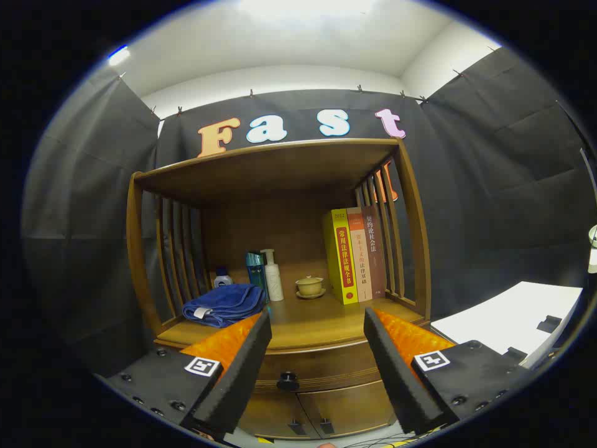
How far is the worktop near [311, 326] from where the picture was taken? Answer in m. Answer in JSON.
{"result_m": 0.396}
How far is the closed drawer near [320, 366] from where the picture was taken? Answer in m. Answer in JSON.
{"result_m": 0.284}
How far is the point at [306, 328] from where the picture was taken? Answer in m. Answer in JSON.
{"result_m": 0.393}
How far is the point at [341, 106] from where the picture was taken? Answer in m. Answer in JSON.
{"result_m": 1.157}
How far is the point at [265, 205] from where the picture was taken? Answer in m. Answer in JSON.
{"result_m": 0.756}
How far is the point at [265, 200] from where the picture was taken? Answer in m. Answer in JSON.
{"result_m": 0.759}
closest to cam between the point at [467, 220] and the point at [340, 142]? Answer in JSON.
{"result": "point at [340, 142]"}
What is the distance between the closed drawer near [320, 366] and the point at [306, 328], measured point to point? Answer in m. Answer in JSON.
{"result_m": 0.117}
